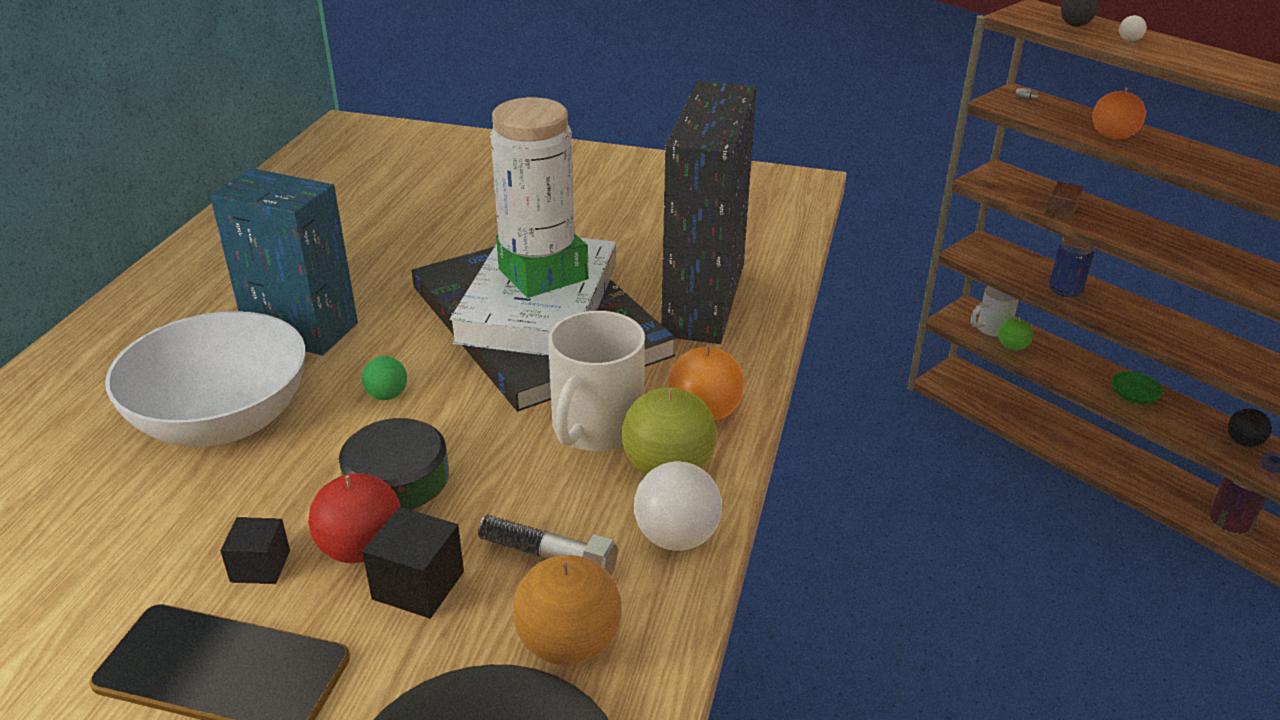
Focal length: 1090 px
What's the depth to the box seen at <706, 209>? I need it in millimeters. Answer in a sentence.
Looking through the camera, the box seen at <706, 209> is about 976 mm away.

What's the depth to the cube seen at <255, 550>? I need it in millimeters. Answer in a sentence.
Looking through the camera, the cube seen at <255, 550> is about 781 mm away.

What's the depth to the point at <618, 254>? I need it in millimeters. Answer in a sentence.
Looking through the camera, the point at <618, 254> is about 1198 mm away.

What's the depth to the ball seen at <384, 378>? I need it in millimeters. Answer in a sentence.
Looking through the camera, the ball seen at <384, 378> is about 956 mm away.

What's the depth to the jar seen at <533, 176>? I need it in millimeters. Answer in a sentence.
Looking through the camera, the jar seen at <533, 176> is about 961 mm away.

